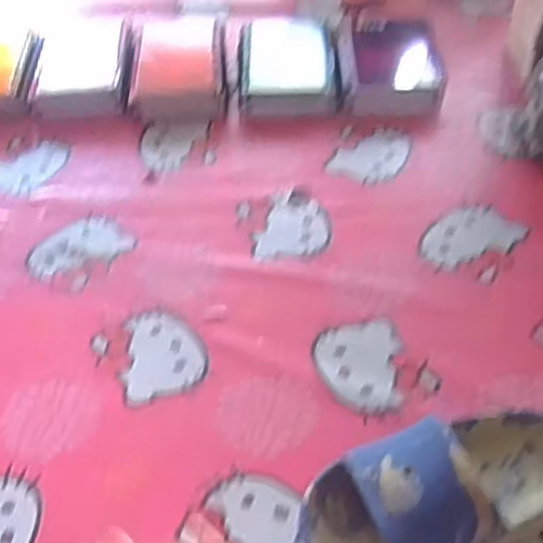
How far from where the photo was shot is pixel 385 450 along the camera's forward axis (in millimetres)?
441

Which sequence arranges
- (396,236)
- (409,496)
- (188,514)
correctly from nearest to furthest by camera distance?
(409,496), (188,514), (396,236)

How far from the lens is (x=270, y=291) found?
59.4 cm

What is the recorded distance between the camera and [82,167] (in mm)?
708

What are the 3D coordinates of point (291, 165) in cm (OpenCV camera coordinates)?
(1.7, -9.7, 70.6)

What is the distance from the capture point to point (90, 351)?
55.4 centimetres

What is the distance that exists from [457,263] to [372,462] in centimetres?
22.3

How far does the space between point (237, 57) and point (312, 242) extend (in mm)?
264

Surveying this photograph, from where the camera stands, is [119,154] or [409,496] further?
[119,154]

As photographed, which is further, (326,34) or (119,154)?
(326,34)

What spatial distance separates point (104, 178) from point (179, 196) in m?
0.075

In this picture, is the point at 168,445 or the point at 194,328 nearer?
the point at 168,445

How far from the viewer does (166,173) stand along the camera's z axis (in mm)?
700

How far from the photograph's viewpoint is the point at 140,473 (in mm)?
484

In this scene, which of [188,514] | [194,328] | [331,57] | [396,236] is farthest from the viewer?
[331,57]

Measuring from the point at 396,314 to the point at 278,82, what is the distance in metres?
0.306

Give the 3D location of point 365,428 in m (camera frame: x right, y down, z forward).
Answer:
(0.061, 0.103, 0.504)

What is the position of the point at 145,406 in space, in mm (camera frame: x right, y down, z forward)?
(-86, 93, 520)

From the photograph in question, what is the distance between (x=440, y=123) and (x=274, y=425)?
0.380 meters

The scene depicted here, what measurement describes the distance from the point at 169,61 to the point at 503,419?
19.16 inches

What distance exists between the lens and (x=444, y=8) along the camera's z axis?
2.965ft

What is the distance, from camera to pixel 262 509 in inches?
18.31

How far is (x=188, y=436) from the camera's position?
502 millimetres
